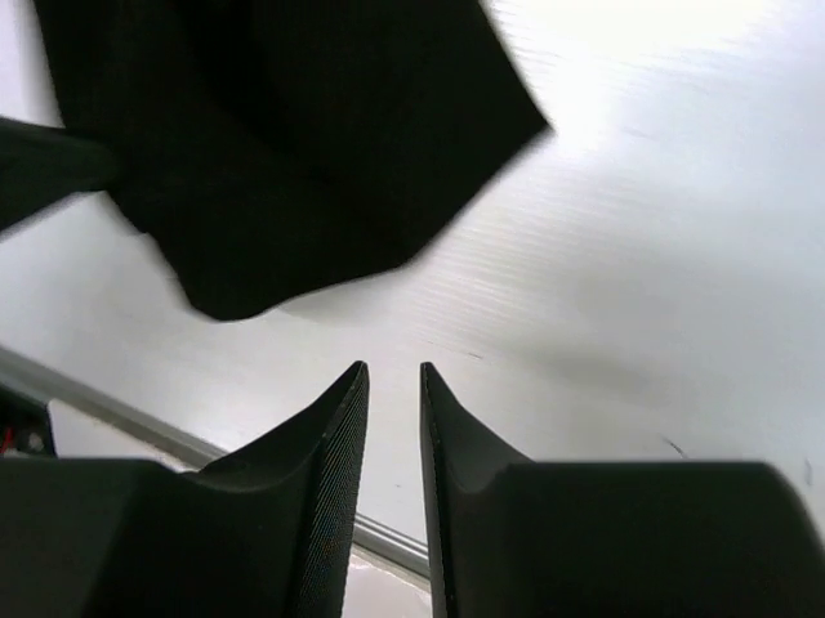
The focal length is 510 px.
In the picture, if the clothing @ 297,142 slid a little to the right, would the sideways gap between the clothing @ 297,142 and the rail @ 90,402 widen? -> Yes
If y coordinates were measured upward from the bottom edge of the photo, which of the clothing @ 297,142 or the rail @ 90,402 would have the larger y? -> The clothing
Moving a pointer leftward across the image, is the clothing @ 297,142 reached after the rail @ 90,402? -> No
